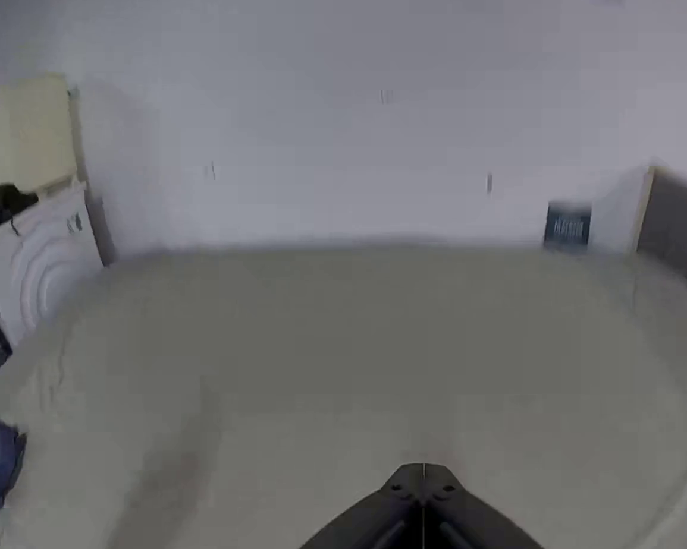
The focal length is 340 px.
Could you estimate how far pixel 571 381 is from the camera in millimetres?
443

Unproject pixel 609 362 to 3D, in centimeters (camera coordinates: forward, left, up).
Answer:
(45.9, -47.3, -15.0)

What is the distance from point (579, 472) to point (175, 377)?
666 mm

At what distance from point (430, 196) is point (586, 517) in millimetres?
991

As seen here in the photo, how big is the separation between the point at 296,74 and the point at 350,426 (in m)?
1.032

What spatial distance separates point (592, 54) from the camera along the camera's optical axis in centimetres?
74.5

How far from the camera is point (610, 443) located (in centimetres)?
32.0

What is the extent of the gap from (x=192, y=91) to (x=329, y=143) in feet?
1.864

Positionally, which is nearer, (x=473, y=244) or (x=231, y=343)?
(x=231, y=343)

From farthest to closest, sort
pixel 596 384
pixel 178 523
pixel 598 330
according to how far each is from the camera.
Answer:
1. pixel 598 330
2. pixel 596 384
3. pixel 178 523

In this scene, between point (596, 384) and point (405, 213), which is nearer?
point (596, 384)

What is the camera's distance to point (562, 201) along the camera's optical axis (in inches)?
38.39

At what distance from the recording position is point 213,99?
107.1 cm

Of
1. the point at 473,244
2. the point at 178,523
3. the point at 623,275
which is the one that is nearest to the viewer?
the point at 178,523

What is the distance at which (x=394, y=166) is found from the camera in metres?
1.059

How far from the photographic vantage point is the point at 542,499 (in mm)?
285

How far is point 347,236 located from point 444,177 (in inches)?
15.10

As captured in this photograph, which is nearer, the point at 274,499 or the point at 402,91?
the point at 274,499

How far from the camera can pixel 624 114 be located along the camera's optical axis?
2.593 feet

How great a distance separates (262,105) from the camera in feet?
3.462

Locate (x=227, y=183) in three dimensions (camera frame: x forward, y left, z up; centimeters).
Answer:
(119.2, 43.2, 33.4)

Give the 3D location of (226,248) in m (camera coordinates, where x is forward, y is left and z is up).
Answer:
(1.284, 0.454, 0.106)

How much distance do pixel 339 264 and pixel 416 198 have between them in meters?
0.342
